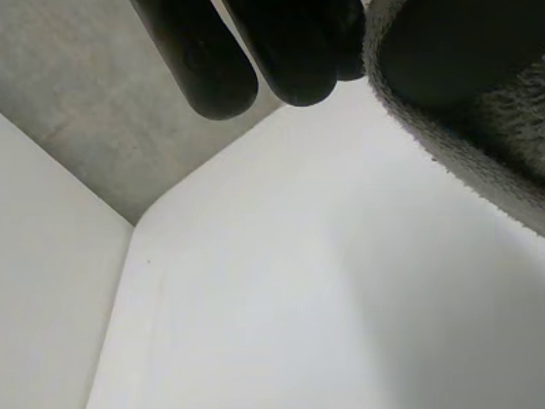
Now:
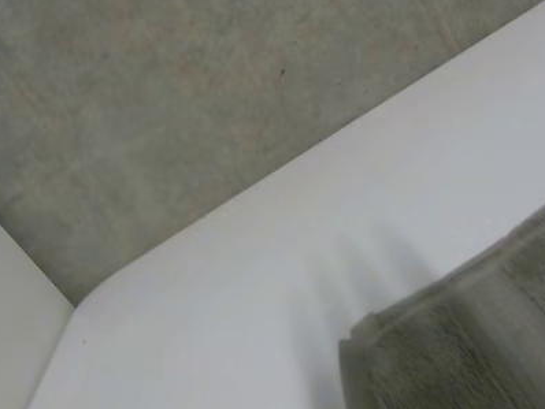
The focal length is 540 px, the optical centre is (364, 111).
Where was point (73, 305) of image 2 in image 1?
[131, 224]
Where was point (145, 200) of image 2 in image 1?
[187, 121]
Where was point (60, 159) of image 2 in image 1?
[97, 86]
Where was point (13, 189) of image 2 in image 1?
[55, 119]
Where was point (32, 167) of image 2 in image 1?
[70, 96]
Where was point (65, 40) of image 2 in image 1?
out of view
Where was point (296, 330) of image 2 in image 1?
[360, 261]
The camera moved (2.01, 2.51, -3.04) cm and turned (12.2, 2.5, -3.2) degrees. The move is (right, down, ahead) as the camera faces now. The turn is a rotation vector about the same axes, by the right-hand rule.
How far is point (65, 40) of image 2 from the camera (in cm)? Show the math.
Match in image 1: out of view, so can't triangulate
Depth ≈ 58.3 cm
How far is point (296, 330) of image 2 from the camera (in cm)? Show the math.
Match in image 1: (360, 261)
Lens distortion: small
Without the rotation = (360, 261) rotated by (-12.2, -2.5, 3.2) degrees = (322, 394)
Shift in y = 394 - 330 = 64 px
Pixels from centre = 394 - 111 = 283 px
Depth = (focal length × move down - pixels from centre × move ahead) / shift = (540 × 2.51 - 283 × (-3.04)) / 64 = (1355.4 - (-860.32)) / 64 = 2215.72 / 64 = 34.6 cm
